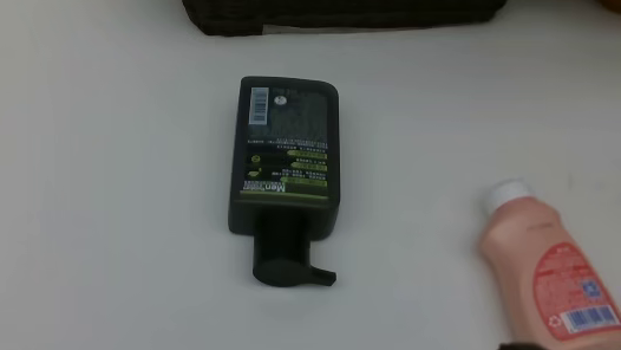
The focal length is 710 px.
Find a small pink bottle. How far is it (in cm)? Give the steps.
Position in the image: (562, 309)
Edge pixels: (505, 301), (582, 253)
Apparent span = √((582 - 505)² + (301 - 253)²) = 91 px
Real span ≈ 5.0 cm
Depth = focal length × real span / apparent span = 710 × 5.0 / 91 = 39.0 cm
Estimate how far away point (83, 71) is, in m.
0.497
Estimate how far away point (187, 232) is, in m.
0.429
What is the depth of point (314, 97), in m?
0.451
